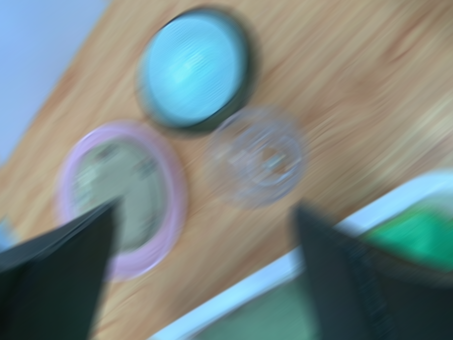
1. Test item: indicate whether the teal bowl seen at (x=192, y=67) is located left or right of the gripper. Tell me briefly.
Should be left.
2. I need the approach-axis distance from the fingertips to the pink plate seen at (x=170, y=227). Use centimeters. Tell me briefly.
About 10.4 centimeters, forward only.
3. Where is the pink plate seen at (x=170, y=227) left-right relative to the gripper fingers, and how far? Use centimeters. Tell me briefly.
Estimate: 4.4 centimeters to the left.
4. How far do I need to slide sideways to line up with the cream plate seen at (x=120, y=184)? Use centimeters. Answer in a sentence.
It comes to 11.7 centimeters to the left.
